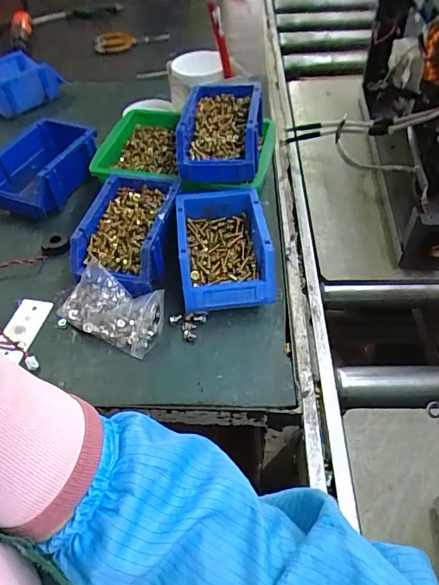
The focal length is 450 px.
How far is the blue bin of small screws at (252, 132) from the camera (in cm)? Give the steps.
Endpoints: (219, 83), (219, 184)
Physical size ≈ 14.7 cm
Apparent size = 184 - 83 = 101 px
Distance = focal length * physical size / apparent size = 450 * 14.7 / 101 = 65.5 cm
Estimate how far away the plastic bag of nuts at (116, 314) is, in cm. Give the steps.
Endpoints: (73, 288), (161, 332)
Physical size ≈ 11.7 cm
Apparent size = sqrt((161 - 73)^2 + (332 - 288)^2) = 98 px
Distance = focal length * physical size / apparent size = 450 * 11.7 / 98 = 53.7 cm
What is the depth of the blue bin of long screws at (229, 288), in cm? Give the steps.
Endpoints: (225, 190), (225, 309)
Physical size ≈ 15.2 cm
Apparent size = 309 - 190 = 119 px
Distance = focal length * physical size / apparent size = 450 * 15.2 / 119 = 57.5 cm
